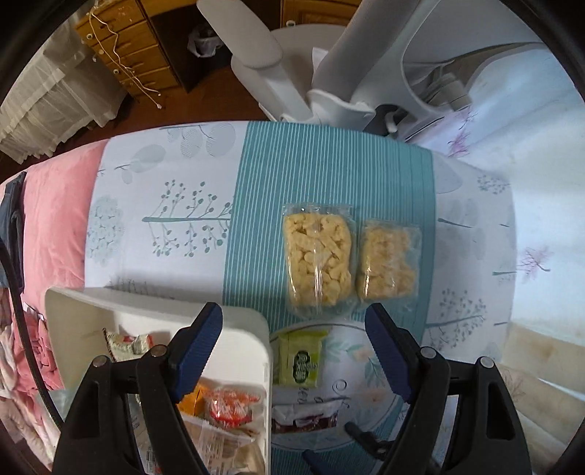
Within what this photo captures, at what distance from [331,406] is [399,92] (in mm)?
418

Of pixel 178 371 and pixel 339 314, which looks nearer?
pixel 178 371

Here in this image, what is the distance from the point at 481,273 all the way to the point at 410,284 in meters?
0.155

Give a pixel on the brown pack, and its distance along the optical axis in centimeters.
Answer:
[304,420], 19.7 centimeters

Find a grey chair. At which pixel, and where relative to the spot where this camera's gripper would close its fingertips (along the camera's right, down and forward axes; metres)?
(347,83), offset (0.081, -0.272, 0.125)

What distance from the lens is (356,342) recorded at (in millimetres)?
219

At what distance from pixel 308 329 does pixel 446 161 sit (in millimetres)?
276

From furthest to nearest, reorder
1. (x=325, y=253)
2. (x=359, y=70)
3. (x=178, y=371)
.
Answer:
(x=359, y=70) > (x=325, y=253) > (x=178, y=371)

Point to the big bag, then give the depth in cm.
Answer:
[317, 269], 19.1 cm

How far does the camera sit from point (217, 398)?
185 millimetres

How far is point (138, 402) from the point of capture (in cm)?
18.5

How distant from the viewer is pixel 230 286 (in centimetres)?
21.5

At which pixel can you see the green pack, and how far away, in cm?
(299, 358), 20.0 cm

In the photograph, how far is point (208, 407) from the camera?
182mm

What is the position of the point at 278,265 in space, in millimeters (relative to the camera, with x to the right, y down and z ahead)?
(-12, 18, 218)

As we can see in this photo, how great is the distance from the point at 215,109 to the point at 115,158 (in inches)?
34.58

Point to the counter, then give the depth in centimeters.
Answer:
(175,233), 21.5 centimeters

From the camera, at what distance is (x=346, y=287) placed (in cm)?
19.4

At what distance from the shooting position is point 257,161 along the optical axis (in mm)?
222

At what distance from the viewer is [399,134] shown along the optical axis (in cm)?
38.7

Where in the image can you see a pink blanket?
(55, 219)

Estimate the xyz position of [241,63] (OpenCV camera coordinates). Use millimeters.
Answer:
(-66, -245, 219)

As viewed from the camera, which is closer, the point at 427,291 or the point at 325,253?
the point at 325,253
